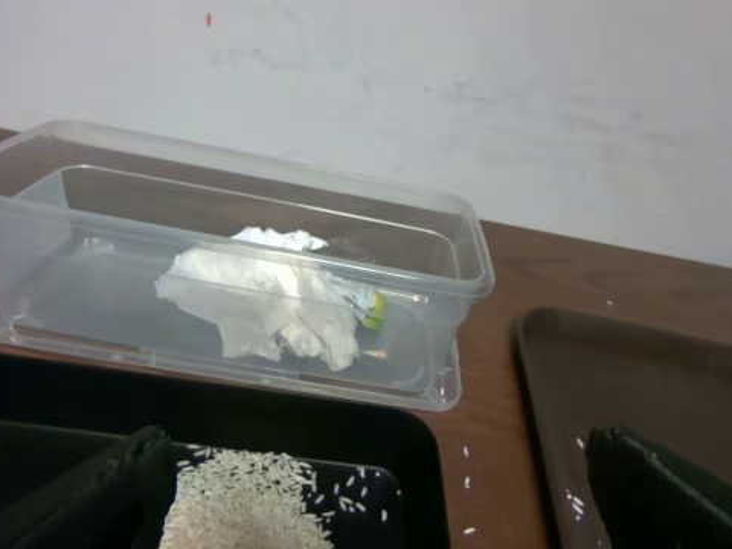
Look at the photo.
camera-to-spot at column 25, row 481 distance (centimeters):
24.6
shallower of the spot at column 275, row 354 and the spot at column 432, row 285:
spot at column 432, row 285
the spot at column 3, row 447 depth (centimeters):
25.9
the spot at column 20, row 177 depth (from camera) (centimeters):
34.1
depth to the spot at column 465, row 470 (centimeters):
29.8
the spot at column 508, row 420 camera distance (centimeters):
34.0
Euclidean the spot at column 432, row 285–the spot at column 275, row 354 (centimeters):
11.5
